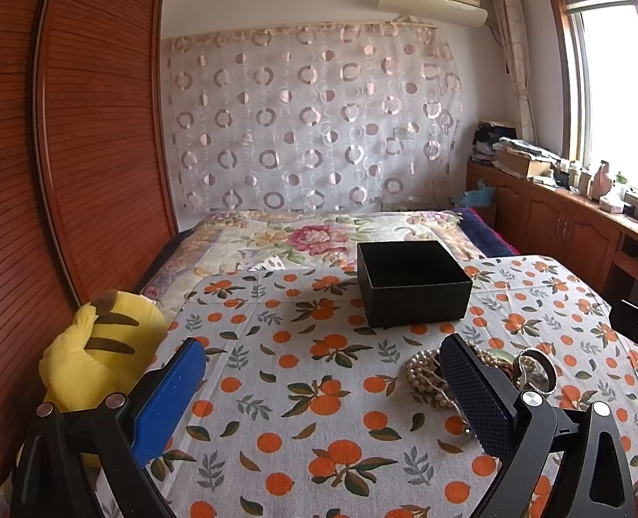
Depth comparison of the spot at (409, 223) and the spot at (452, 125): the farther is the spot at (452, 125).
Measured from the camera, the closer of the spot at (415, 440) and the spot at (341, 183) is the spot at (415, 440).
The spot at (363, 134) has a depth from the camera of 2.03 meters.
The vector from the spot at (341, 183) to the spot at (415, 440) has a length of 2.13 meters.
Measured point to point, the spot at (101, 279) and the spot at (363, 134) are 1.93 meters apart.
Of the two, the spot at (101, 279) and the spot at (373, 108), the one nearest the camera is the spot at (101, 279).
